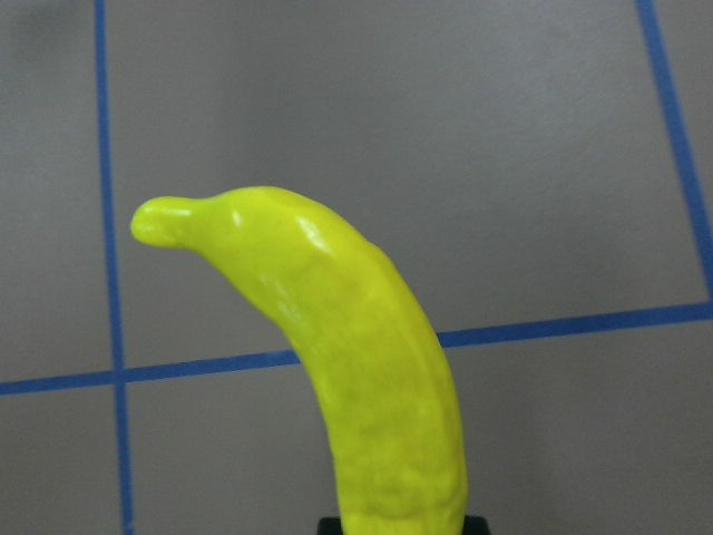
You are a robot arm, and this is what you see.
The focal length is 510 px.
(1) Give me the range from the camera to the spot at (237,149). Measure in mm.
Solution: 379 mm.
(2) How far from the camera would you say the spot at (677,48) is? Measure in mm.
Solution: 311 mm.
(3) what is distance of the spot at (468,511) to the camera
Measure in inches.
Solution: 12.0 in.
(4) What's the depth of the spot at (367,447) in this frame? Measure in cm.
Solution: 13.5 cm.
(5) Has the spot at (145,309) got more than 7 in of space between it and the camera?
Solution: Yep.
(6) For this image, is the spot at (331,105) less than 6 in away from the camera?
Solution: Nope.
